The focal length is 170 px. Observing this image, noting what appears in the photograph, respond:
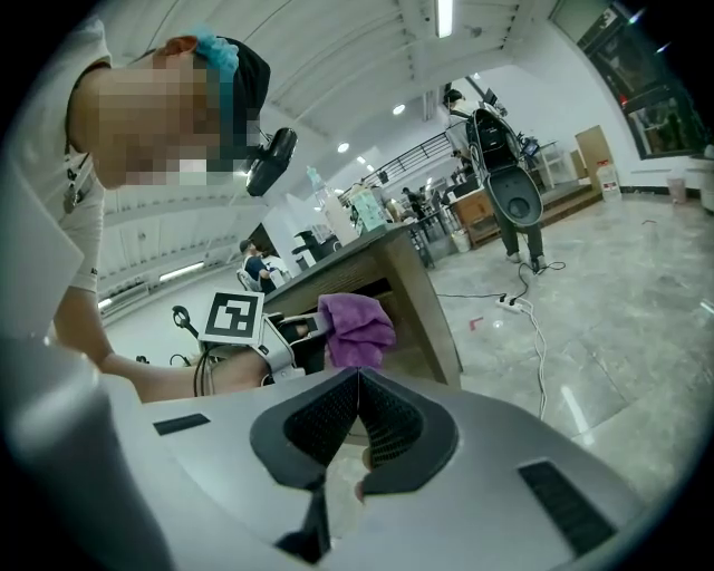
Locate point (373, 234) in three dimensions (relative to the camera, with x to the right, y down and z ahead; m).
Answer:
(0.019, -0.067, 0.213)

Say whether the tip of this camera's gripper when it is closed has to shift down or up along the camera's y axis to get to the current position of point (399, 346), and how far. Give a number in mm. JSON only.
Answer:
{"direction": "down", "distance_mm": 49}

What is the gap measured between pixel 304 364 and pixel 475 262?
2.146 m

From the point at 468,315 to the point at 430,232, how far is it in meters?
2.158

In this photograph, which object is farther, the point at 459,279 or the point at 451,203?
the point at 451,203

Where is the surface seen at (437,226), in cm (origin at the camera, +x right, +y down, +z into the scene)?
(143.6, -107.9, 280.2)

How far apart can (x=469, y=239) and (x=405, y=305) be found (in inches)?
103.81

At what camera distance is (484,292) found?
45.93 inches

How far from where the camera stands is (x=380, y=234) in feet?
0.696

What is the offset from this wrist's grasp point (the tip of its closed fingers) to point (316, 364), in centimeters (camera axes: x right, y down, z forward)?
(-5.2, 5.6, 11.5)

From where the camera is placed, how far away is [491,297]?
3.510 ft

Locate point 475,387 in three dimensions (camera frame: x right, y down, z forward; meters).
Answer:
(0.520, 0.449, 0.595)

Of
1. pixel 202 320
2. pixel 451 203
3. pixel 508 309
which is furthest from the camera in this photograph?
pixel 451 203

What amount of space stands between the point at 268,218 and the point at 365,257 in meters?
4.384

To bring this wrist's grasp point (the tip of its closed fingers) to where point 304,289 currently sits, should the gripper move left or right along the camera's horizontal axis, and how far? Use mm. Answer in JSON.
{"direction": "left", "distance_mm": 91}

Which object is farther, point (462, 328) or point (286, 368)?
point (462, 328)

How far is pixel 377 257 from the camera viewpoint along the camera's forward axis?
230 millimetres

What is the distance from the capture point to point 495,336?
0.769 metres

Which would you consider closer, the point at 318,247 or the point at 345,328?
the point at 345,328

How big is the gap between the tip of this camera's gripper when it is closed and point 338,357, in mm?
125

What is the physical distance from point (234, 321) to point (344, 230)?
25.4cm

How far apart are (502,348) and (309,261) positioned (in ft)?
11.200

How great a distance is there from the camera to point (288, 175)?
2.870 metres

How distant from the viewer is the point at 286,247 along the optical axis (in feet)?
12.548

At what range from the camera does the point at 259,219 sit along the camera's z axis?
3.719m

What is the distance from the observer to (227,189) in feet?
7.382

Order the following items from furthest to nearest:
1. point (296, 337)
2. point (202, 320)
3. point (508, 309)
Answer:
point (508, 309) → point (296, 337) → point (202, 320)
